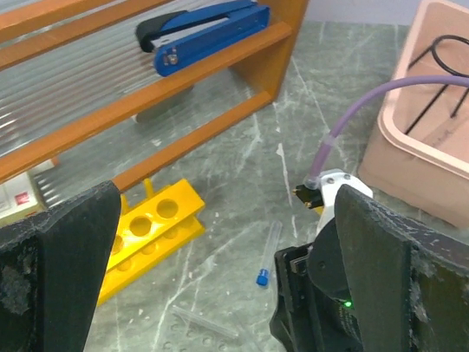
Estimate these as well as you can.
Annotating this image, I draw a line starting at the blue stapler and ending at the gripper. Does it head left or right? -> right
When the gripper slides sideways to push the blue stapler, which side of the gripper trails, right or left, from the camera's view? -> right
